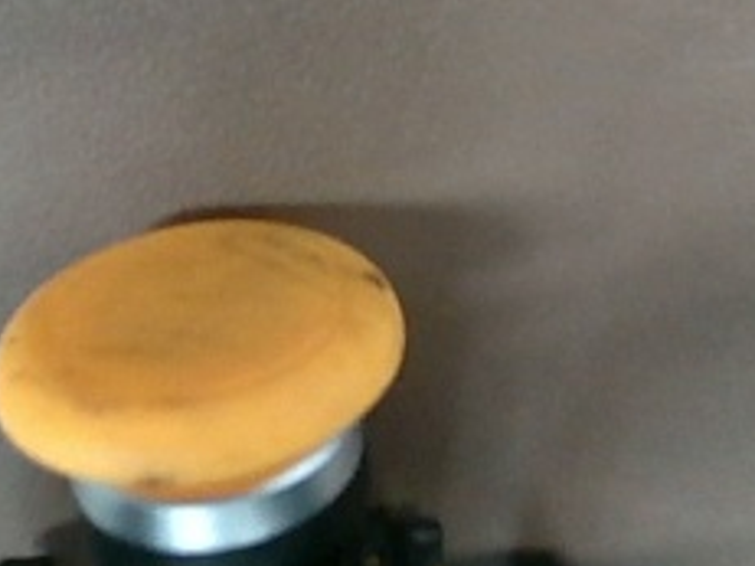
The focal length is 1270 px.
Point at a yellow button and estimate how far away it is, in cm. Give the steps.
Position in the image: (197, 354)
Edge pixels: (22, 446), (375, 269)
Size in pixels = sqrt((375 - 22)^2 + (446 - 269)^2) = 395 px
Physical size ≈ 3.6 cm
Distance from the camera = focal length * physical size / size in pixels = 1270 * 3.6 / 395 = 11.6 cm
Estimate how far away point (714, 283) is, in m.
0.134
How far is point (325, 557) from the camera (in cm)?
12.0
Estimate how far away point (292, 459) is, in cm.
11.1
